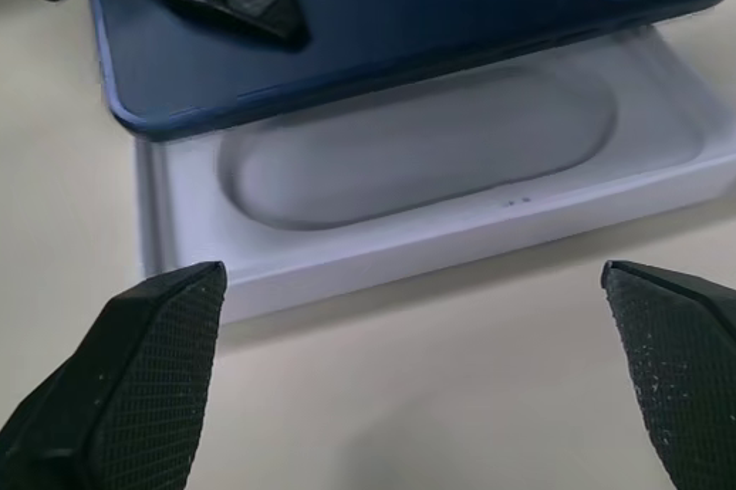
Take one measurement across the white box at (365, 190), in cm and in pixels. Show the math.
Physical size ≈ 20.0 cm
Edges: (143, 241), (729, 109)
Size in the image = sqrt((729 - 143)^2 + (241 - 109)^2) = 601 px
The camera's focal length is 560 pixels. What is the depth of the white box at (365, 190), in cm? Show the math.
Distance from the camera = focal length * physical size / size in the image = 560 * 20.0 / 601 = 18.6 cm
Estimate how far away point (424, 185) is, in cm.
18.5
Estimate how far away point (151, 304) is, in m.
0.074
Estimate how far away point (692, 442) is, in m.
0.074
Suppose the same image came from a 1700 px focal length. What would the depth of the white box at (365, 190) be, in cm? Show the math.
Distance from the camera = focal length * physical size / size in the image = 1700 * 20.0 / 601 = 56.6 cm
